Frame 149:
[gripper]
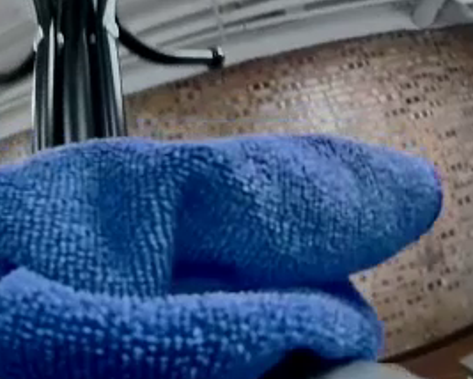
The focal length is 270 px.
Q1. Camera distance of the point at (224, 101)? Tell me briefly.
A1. That's 1.93 m.

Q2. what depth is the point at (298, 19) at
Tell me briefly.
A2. Around 1.97 m.

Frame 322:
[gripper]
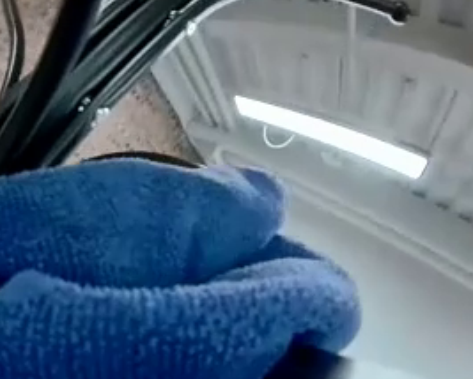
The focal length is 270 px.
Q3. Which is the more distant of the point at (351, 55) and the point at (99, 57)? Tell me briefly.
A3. The point at (351, 55).

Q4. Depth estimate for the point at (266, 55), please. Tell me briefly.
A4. I'd say 2.07 m.

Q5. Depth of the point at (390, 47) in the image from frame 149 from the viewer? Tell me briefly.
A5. That's 1.95 m.

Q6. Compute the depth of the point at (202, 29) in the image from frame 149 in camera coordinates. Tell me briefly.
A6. Roughly 1.65 m from the viewpoint.

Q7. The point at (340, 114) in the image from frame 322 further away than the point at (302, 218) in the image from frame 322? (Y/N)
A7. N

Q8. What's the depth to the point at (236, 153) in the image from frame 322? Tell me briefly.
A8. Roughly 2.55 m from the viewpoint.

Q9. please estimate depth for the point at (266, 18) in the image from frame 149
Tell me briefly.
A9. Roughly 1.75 m from the viewpoint.

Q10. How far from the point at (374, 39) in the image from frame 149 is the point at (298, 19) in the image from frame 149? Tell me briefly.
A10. Around 0.62 m.

